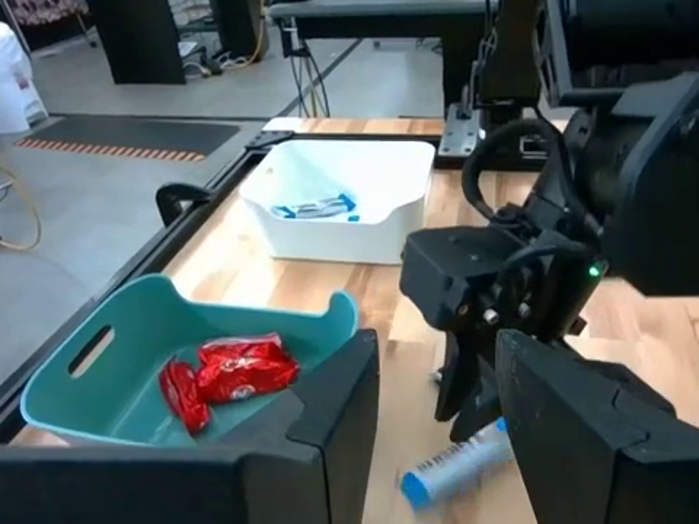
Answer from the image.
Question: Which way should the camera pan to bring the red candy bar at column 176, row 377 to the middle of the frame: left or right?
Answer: left

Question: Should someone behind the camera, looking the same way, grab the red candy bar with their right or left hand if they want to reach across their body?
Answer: right

